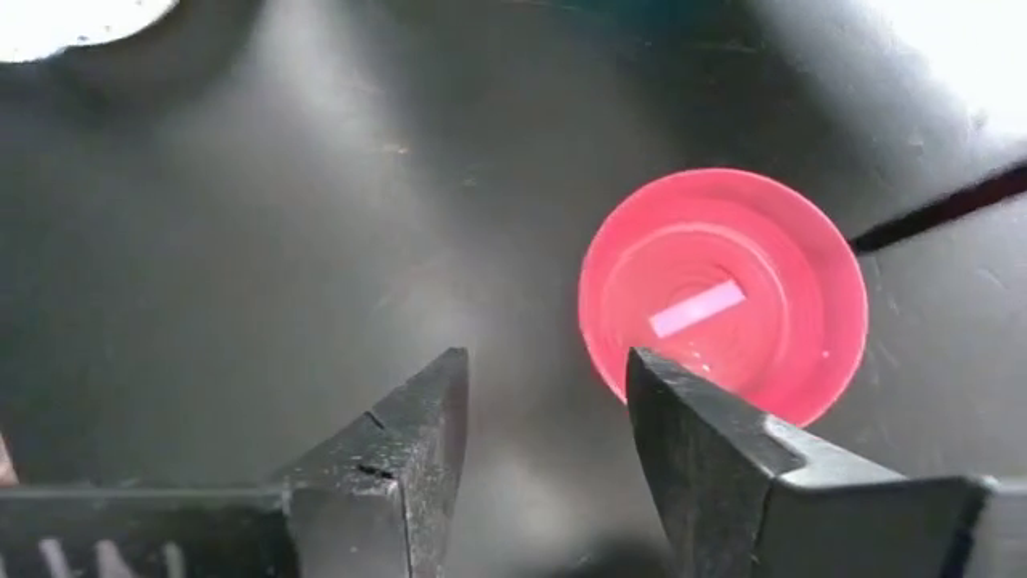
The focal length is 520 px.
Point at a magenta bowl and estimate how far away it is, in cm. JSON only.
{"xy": [799, 302], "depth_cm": 24.5}
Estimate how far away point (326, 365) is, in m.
0.280
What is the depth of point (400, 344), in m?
0.278
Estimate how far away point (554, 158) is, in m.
0.284
